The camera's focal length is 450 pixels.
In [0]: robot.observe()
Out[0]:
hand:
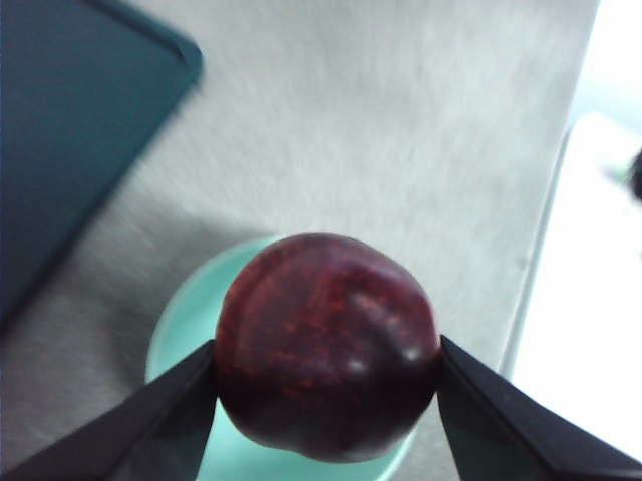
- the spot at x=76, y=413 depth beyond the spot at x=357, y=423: 117 millimeters
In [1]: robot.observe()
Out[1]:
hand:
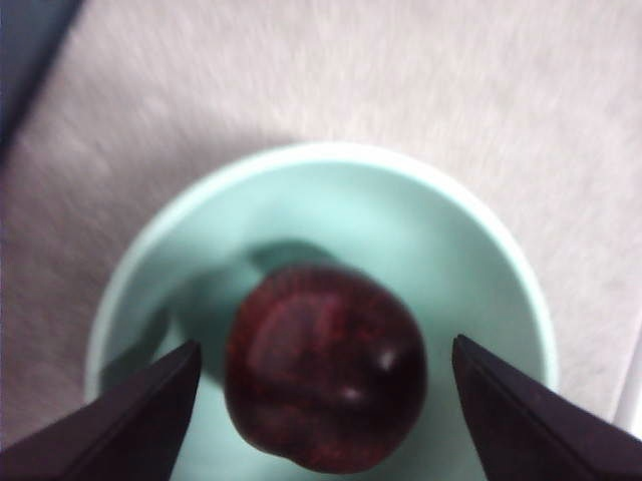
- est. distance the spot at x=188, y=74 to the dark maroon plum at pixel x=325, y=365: 127 millimeters
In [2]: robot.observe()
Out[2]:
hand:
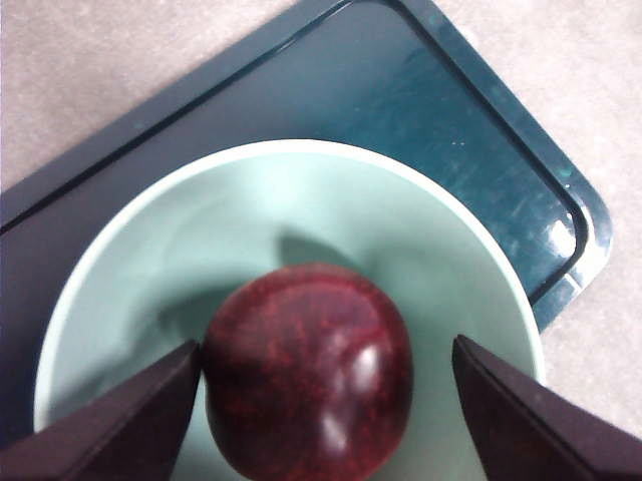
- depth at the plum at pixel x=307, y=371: 102 millimeters
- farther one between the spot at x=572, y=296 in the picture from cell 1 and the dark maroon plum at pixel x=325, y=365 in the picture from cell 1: the spot at x=572, y=296 in the picture from cell 1
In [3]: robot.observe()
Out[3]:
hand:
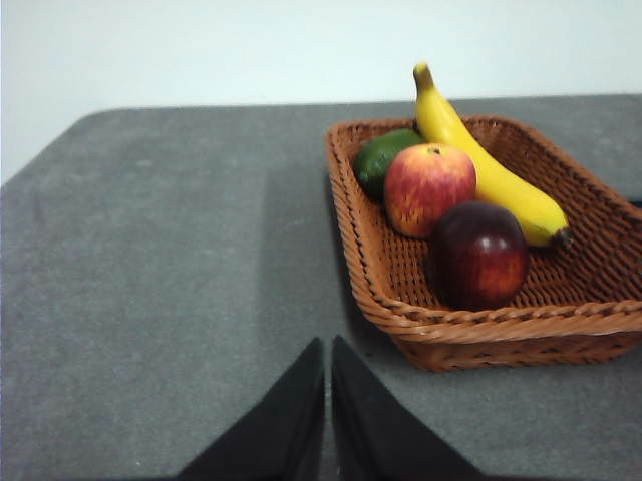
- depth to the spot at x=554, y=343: 245 millimeters
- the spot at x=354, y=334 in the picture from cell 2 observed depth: 106 millimeters
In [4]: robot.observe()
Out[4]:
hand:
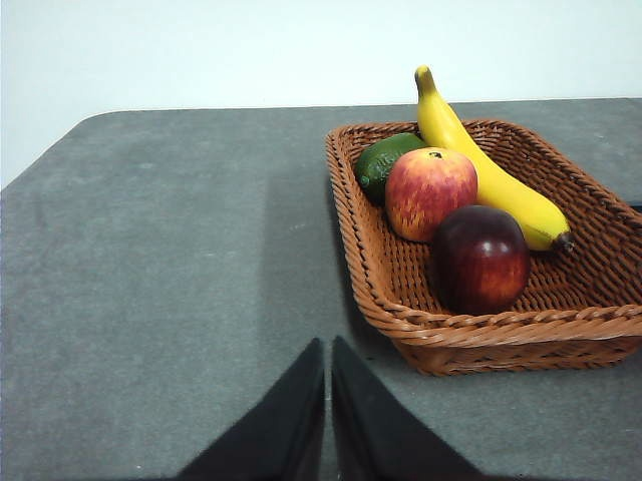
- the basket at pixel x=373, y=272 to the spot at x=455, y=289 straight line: 68 millimeters
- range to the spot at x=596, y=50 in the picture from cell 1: 202 millimeters
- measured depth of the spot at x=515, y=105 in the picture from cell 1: 194 millimeters
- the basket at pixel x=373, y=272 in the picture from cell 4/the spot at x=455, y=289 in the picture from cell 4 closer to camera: the basket at pixel x=373, y=272 in the picture from cell 4
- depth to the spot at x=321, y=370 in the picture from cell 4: 104 millimeters
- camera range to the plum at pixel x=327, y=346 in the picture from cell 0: 107 millimeters
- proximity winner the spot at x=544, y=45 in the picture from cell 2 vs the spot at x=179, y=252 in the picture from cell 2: the spot at x=179, y=252 in the picture from cell 2
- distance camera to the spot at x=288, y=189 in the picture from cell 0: 291 millimeters
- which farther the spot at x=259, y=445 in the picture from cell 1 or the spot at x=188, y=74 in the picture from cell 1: the spot at x=188, y=74 in the picture from cell 1
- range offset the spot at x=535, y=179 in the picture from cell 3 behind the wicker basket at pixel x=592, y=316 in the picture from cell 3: 175 millimeters
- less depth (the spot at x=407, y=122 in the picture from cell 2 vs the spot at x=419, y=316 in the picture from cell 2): the spot at x=419, y=316 in the picture from cell 2
